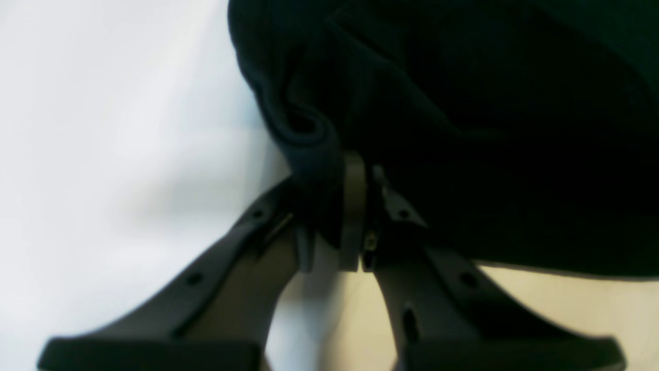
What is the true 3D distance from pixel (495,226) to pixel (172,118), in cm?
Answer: around 15.8 centimeters
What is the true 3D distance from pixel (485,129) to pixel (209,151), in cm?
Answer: around 12.8 centimeters
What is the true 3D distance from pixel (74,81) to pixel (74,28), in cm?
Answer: around 3.1 centimeters
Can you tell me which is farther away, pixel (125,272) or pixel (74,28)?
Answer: pixel (74,28)
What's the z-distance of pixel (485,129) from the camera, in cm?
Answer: around 12.9 centimeters
